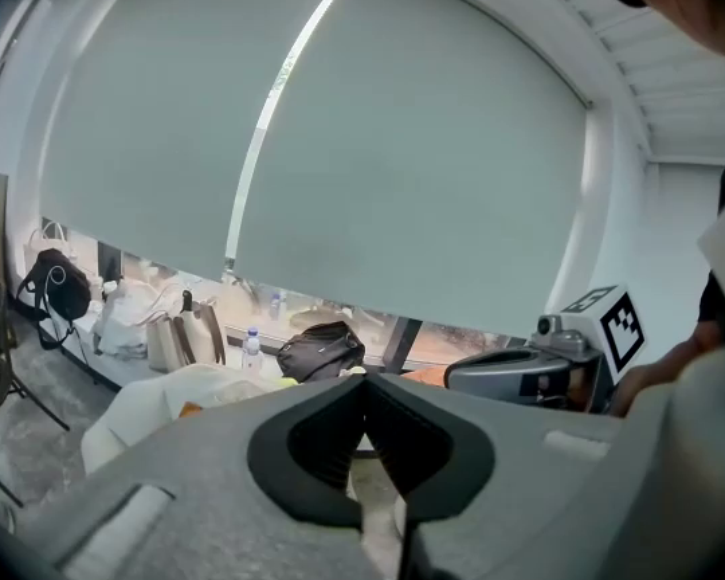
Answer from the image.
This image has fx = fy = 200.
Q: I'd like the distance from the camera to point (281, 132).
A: around 0.586 m
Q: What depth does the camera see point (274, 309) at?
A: around 1.181 m
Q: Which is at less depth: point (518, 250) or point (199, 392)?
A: point (199, 392)
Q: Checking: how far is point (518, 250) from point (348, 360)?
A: around 1.020 m
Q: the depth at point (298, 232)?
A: around 0.716 m
